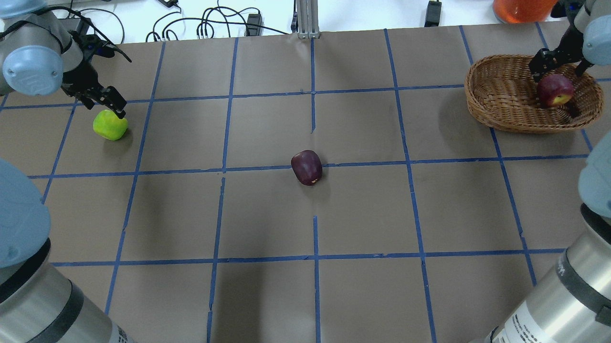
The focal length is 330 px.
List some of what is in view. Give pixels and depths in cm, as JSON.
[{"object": "aluminium frame post", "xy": [307, 10], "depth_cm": 97.2}, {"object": "black power adapter", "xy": [432, 16], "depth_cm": 115.2}]
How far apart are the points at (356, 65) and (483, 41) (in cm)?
40.5
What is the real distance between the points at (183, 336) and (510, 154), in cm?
90.8
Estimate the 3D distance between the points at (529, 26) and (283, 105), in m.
0.80
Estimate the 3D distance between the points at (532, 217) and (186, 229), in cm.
84.4
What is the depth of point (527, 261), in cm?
76.0
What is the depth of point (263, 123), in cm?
94.8
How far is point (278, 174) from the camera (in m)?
0.88
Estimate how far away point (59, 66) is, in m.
0.56
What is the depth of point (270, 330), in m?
0.72
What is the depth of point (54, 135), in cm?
98.0
